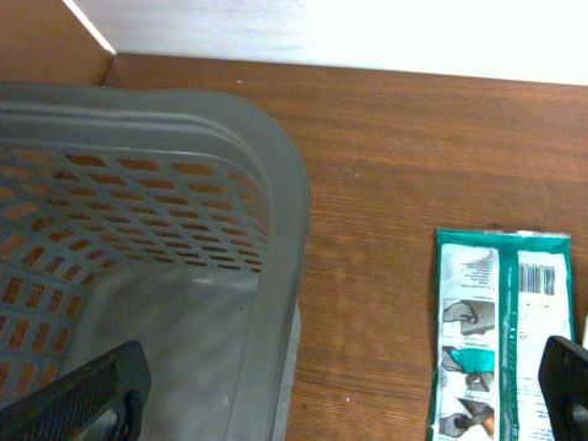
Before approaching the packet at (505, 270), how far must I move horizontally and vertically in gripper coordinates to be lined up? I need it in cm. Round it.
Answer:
17 centimetres to the right, 16 centimetres down
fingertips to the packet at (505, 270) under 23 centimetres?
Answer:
nope
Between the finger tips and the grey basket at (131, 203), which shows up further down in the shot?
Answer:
the finger tips
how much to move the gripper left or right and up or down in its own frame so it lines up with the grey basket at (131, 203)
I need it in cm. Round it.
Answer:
16 centimetres to the left, 5 centimetres down
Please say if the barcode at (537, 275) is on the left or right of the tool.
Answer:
right
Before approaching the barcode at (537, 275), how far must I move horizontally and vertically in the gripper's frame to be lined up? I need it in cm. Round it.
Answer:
20 centimetres to the right, 16 centimetres down
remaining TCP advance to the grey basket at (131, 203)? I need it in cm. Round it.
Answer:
20 centimetres
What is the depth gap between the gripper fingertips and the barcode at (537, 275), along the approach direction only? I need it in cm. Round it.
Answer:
28 centimetres
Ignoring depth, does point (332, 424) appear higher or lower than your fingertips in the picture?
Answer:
lower
